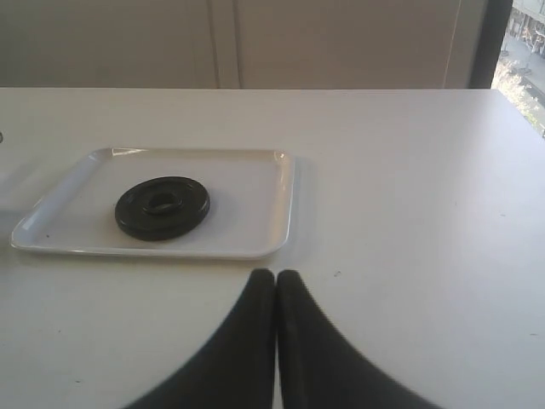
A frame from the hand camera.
| axial distance tip to the black plate at pixel (163, 207) | 296 mm. |
| fingertip-to-black plate at pixel (163, 207) lateral offset | 110 mm left. |
